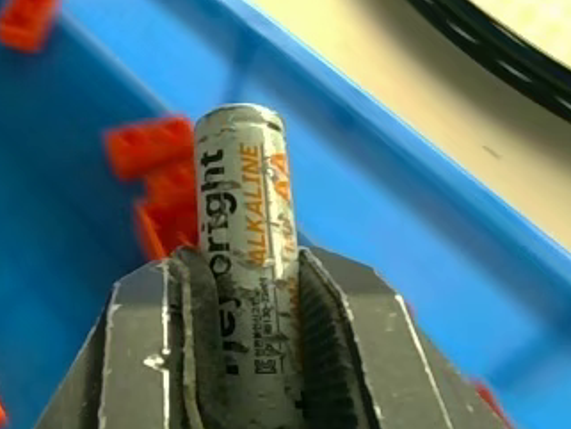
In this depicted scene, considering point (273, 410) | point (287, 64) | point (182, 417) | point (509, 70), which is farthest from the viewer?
point (509, 70)

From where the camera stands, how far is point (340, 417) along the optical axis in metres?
0.071

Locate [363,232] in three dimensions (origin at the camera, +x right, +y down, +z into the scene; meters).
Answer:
(0.022, 0.005, 0.212)

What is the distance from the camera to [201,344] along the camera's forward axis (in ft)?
0.258

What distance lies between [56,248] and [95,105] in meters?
0.056

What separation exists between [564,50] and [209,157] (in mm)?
221

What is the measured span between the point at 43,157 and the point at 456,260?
5.03 inches

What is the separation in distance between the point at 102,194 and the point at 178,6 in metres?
0.063

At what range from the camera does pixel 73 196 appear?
0.213m

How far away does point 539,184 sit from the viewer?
25.5 centimetres

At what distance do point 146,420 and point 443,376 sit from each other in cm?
2.8

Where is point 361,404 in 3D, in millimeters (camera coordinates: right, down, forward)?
(7, 18, 68)

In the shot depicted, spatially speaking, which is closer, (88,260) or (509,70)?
(88,260)

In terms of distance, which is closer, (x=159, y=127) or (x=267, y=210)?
(x=267, y=210)

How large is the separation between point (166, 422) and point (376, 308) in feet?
0.090

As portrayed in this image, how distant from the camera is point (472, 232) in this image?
0.600 ft

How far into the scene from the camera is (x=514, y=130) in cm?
26.8

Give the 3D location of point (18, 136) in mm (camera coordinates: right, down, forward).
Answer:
(-88, -26, 221)

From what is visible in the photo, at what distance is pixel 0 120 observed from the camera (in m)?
0.222

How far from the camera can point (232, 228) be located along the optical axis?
95mm

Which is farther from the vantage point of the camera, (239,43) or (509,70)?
(509,70)

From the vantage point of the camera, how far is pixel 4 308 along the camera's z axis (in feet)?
0.619

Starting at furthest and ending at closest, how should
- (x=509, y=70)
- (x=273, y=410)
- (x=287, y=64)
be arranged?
(x=509, y=70) → (x=287, y=64) → (x=273, y=410)
